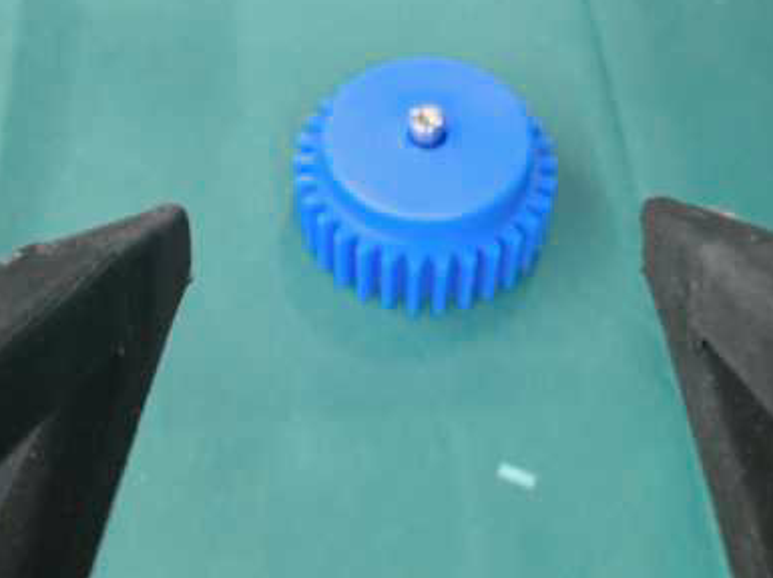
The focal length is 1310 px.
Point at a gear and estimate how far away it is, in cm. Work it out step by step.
Pixel: (428, 181)
Edge pixels: (294, 184), (557, 184)
Size in pixels = 557 - 294 = 263 px
Physical size ≈ 8.8 cm
Distance = focal length * physical size / size in pixels = 1310 * 8.8 / 263 = 43.8 cm
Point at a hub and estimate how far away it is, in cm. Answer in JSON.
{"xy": [428, 125], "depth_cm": 43.0}
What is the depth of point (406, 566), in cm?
38.2
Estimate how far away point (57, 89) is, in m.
0.483
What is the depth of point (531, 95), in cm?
49.3
